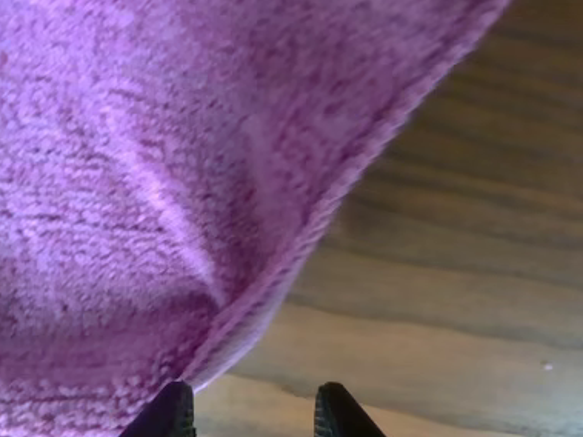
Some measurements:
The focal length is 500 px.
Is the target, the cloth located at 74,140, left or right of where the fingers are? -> left
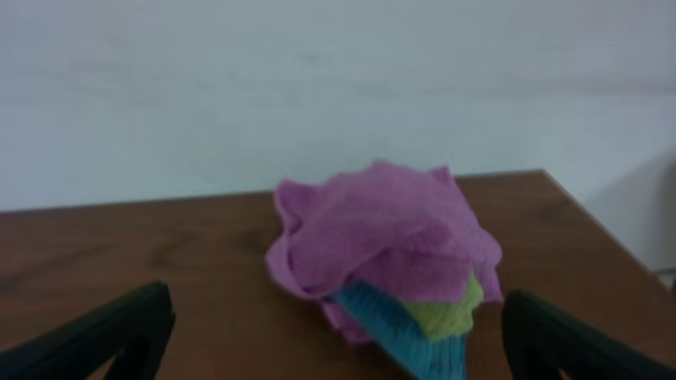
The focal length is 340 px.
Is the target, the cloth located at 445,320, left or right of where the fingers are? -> right
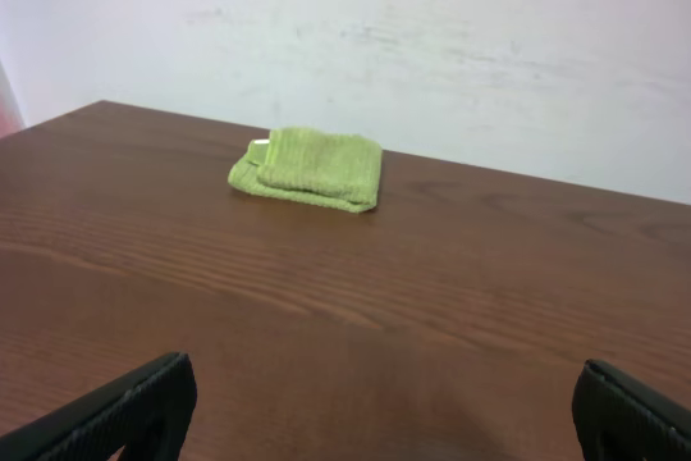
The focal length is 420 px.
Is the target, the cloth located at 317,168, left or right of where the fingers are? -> left
